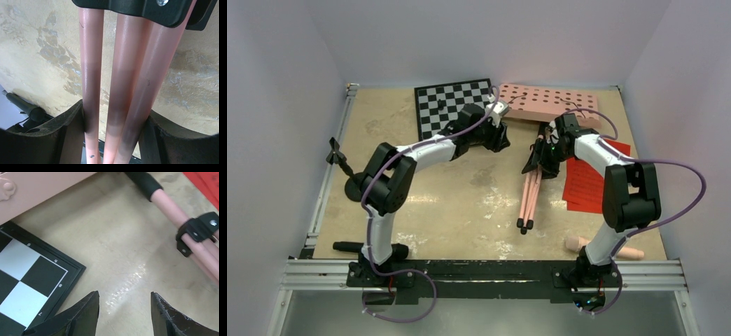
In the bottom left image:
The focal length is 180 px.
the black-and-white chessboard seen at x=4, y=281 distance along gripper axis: 33 millimetres
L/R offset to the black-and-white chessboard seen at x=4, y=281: left: 129 millimetres
